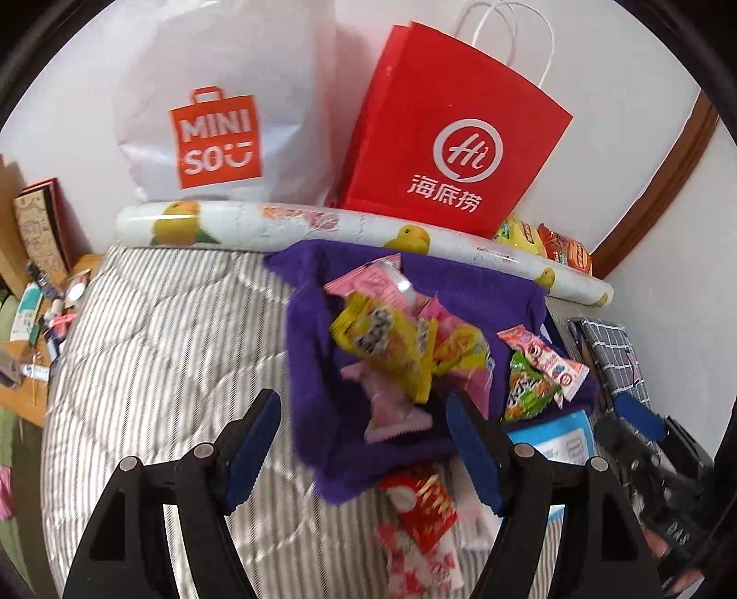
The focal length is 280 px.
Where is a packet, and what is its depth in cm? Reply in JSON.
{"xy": [397, 344], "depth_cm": 18.6}
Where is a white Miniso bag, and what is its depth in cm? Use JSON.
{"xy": [221, 104], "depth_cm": 16.8}
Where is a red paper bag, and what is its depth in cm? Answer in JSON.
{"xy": [454, 134], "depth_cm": 24.4}
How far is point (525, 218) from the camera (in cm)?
48.1
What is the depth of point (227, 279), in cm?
26.1
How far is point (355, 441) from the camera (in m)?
0.180
